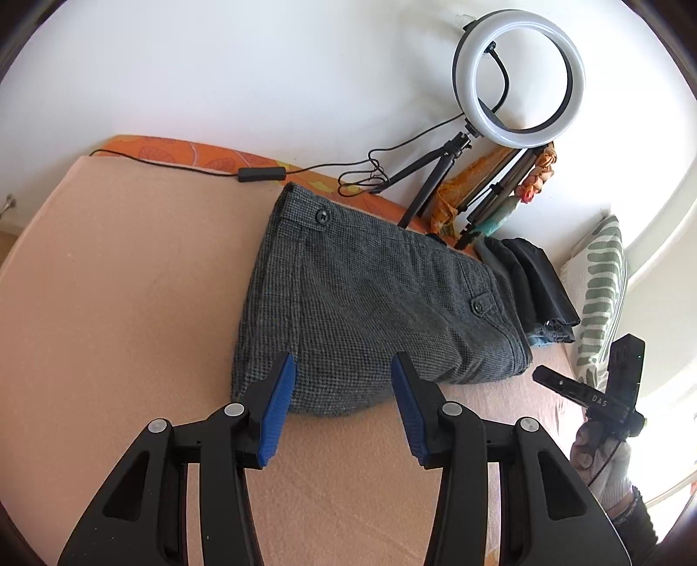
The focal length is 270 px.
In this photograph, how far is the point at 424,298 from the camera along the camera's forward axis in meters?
0.335

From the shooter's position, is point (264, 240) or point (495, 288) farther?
point (495, 288)

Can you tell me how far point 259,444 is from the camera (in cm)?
6.6

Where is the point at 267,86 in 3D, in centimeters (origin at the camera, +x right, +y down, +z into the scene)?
(-11.3, -29.8, 30.3)

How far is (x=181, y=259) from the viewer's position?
0.222 meters

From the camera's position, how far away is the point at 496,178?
43.4 centimetres

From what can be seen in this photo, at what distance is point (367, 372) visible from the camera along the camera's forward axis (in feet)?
0.638

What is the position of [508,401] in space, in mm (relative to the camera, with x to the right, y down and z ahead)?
(250, 172, 324)

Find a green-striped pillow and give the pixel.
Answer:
(601, 288)

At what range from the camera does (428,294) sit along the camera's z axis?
1.120 feet

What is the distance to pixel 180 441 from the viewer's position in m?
0.062

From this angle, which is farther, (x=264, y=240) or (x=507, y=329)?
(x=507, y=329)

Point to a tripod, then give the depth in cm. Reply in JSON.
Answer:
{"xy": [455, 146], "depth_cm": 36.2}

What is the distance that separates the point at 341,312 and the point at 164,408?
0.170m

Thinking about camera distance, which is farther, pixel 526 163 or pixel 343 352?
pixel 526 163

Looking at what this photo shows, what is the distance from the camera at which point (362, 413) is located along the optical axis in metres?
0.219

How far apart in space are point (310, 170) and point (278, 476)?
441mm

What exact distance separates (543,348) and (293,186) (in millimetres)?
633

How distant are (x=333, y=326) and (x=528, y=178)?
0.437 m

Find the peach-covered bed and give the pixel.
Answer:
[109,305]

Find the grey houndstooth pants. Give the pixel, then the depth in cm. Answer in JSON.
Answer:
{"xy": [370, 305], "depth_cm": 27.0}
